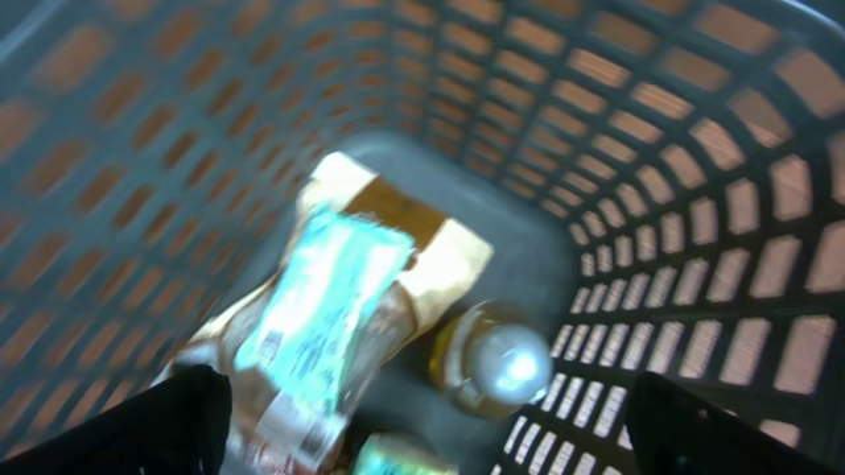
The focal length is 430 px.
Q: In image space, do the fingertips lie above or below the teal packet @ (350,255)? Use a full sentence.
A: In the photo, the fingertips are below the teal packet @ (350,255).
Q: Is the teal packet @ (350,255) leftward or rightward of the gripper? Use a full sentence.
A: To center on the teal packet @ (350,255), the arm must translate left.
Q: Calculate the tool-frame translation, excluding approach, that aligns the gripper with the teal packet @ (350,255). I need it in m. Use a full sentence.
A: The sideways and vertical offset from the gripper's axis to the teal packet @ (350,255) is 0.047 metres to the left and 0.059 metres down.
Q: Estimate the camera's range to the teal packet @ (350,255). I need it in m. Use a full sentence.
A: The picture puts the teal packet @ (350,255) at a depth of 0.277 metres.
